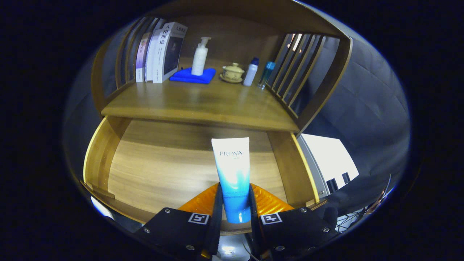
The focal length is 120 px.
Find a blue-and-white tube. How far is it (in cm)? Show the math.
Pixel: (233, 177)
Opposite edges: (219, 181), (250, 180)
Apparent size = sqrt((250 - 219)^2 + (181 - 180)^2) = 31 px
Real size: about 3.2 cm
Distance = focal length * real size / apparent size = 120 * 3.2 / 31 = 12.4 cm
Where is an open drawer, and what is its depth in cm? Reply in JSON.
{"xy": [163, 163], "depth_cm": 24.4}
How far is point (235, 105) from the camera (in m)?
0.285
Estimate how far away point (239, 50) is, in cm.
37.1
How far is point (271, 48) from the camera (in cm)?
36.3
